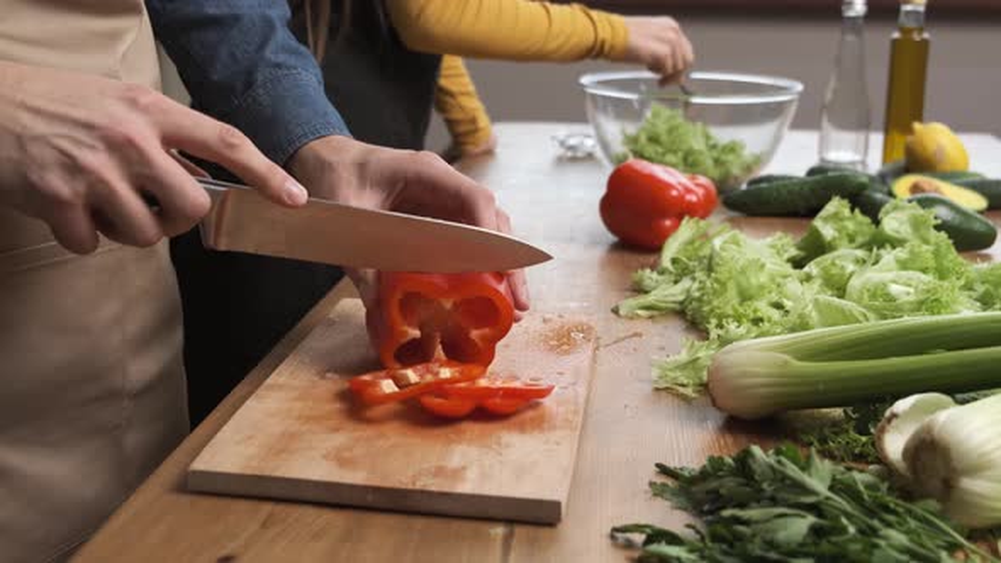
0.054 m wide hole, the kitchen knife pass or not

Yes.

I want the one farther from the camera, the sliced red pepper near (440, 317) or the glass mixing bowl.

glass mixing bowl

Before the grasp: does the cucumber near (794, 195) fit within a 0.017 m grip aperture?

No.

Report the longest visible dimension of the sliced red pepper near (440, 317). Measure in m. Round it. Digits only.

0.1

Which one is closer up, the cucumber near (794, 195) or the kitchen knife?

kitchen knife

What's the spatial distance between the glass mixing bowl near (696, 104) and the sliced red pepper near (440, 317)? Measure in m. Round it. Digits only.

0.6

